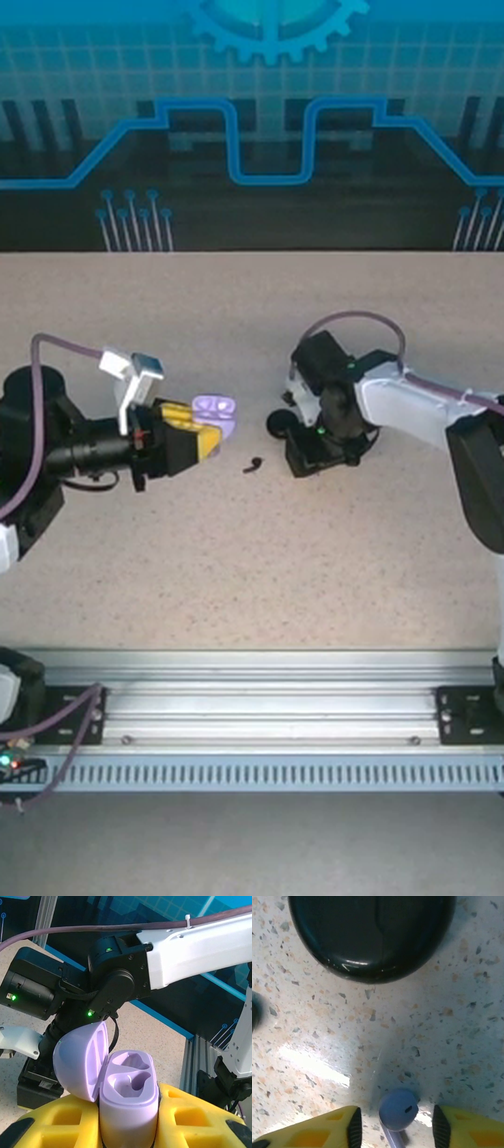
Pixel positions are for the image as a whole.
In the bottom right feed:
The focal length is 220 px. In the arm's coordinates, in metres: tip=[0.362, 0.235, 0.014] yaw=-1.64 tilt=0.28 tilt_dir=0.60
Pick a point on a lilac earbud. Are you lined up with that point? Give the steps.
Lilac earbud: pixel (398, 1110)
Spot straight below the gripper: (397, 1116)
Offset right in the picture ≈ 0.002 m
Offset up in the picture ≈ 0.007 m
Picture right, in the arm's axes = (cos(yaw), sin(yaw)) = (cos(-1.64), sin(-1.64)) = (-0.069, -0.998)
Picture up, in the arm's axes = (-sin(yaw), cos(yaw)) = (0.998, -0.069)
Move = offset right · picture right + offset up · picture up = 0.002 · (-0.069, -0.998) + 0.007 · (0.998, -0.069) = (0.007, -0.002) m
New position = tip + move = (0.362, 0.235) + (0.007, -0.002) = (0.369, 0.233) m
Length of the move = √(0.007² + (-0.002)²) = 0.007 m
Lined up (within 0.02 m)? 0.007 < 0.02, so yes
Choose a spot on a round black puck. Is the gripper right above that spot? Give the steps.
Round black puck: pixel (371, 930)
Spot straight below the gripper: (397, 1116)
Offset right in the picture ≈ -0.004 m
Offset up in the picture ≈ 0.069 m
Picture right, in the arm's axes = (cos(yaw), sin(yaw)) = (cos(-1.64), sin(-1.64)) = (-0.069, -0.998)
Picture up, in the arm's axes = (-sin(yaw), cos(yaw)) = (0.998, -0.069)
Move = offset right · picture right + offset up · picture up = -0.004 · (-0.069, -0.998) + 0.069 · (0.998, -0.069) = (0.069, -0.001) m
New position = tip + move = (0.362, 0.235) + (0.069, -0.001) = (0.431, 0.234) m
Length of the move = √(0.069² + (-0.001)²) = 0.069 m
Lined up (within 0.02 m)? 0.069 ≥ 0.02, so no
